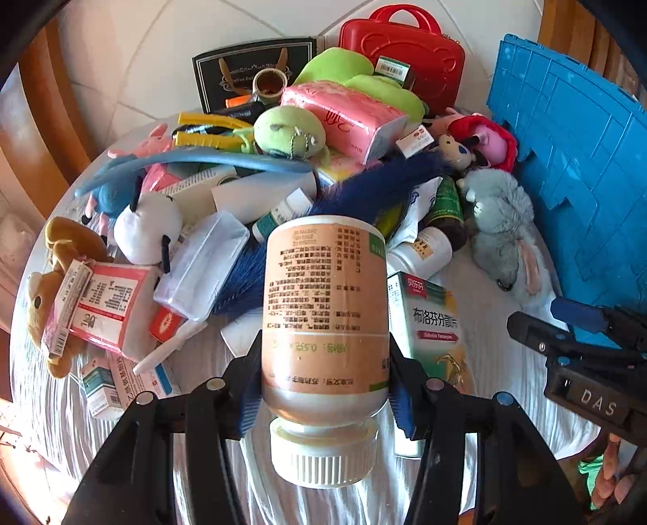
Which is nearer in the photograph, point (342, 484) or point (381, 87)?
point (342, 484)

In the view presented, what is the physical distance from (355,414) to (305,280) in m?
0.05

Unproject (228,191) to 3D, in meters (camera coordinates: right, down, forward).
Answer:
(-0.091, -0.079, 0.223)

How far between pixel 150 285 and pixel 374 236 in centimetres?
20.0

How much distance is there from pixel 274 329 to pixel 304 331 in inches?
0.51

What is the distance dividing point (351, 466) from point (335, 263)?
78 mm

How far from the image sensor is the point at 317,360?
0.08 meters

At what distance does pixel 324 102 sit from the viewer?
0.22 m

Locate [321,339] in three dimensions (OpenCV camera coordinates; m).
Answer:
(0.000, 0.022, 0.080)

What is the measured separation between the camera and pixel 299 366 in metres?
0.08

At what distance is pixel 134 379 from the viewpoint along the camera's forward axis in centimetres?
17.3

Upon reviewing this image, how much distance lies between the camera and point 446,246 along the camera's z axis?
24.8 centimetres

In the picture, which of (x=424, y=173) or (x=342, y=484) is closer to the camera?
(x=342, y=484)

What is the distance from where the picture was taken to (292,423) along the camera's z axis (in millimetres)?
81

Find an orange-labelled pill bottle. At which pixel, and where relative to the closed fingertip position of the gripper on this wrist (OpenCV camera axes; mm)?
(325, 318), offset (2, -19, -49)

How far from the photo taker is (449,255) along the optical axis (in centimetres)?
25.2

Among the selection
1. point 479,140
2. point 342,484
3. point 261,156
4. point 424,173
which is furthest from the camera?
point 479,140

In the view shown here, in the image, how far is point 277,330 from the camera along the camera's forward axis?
0.282 ft
